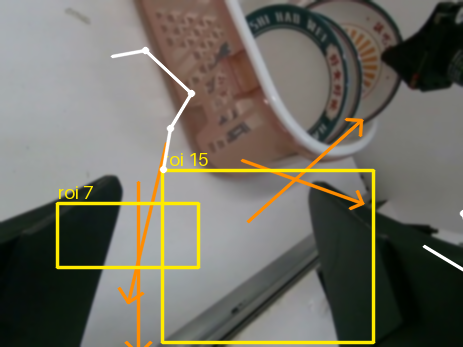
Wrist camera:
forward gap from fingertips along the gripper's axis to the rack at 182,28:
0.309 m.
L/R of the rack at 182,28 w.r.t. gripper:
Left.
